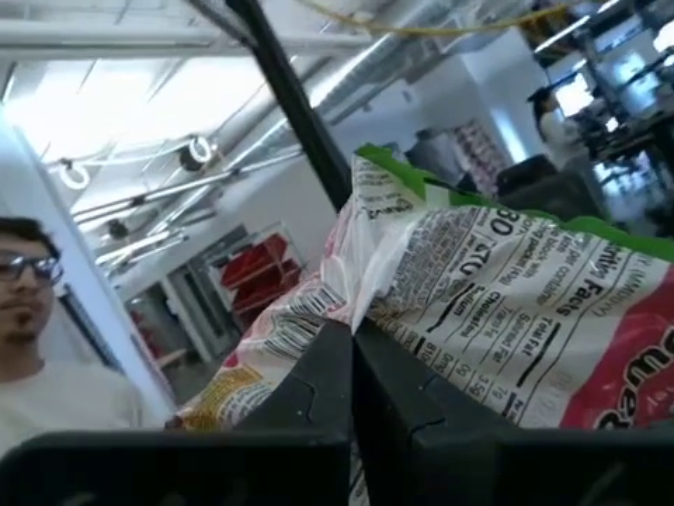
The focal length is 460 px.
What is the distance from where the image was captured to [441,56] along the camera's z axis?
4855 mm

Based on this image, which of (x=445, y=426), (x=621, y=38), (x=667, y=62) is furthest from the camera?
(x=621, y=38)

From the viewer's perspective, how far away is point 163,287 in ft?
15.37

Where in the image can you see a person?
(18, 338)

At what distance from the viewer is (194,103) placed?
13.273 feet

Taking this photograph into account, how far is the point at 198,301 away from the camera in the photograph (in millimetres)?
4734

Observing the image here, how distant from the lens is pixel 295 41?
378.3 centimetres

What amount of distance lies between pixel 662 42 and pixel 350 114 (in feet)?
8.94

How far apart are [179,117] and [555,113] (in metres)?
3.31

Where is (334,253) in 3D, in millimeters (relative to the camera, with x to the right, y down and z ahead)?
(-1, 0, 115)

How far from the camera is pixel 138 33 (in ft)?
8.92

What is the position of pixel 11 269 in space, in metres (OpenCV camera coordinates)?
(-0.497, 0.025, 0.659)

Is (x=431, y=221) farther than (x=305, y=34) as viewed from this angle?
No

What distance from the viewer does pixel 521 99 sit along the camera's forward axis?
15.283 ft

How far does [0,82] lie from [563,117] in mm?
4188

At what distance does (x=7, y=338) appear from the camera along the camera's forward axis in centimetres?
65.5

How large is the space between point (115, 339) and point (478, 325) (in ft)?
10.56

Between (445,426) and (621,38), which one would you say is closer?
(445,426)
